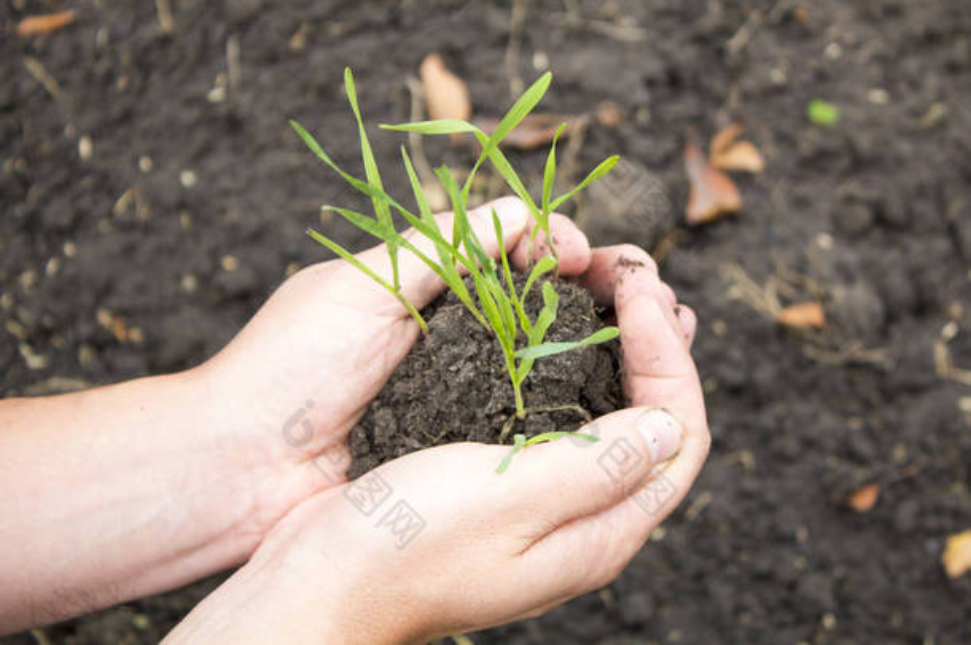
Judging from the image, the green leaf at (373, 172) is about 66 mm long.
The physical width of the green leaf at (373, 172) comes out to 4 mm.
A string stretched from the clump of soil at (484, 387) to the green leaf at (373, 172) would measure 78 mm.
